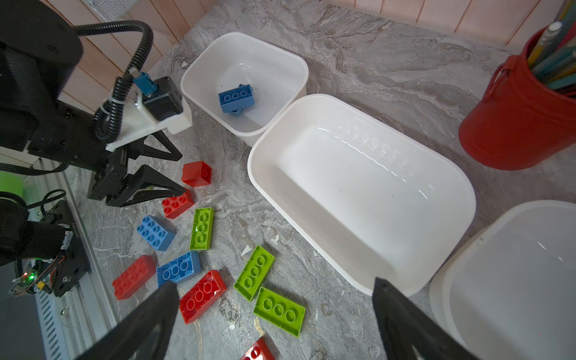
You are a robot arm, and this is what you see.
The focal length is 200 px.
[request] What 3D move in camera directions (left/right, up/down, forward/back) takes the lime green lego at [201, 238] to the position of the green brick at [259, 265]?
[reply] 100 millimetres right; 23 millimetres down; 48 millimetres back
[request] Is the green brick at [259, 265] less than 10 millimetres wide? Reply YES or NO.
[reply] NO
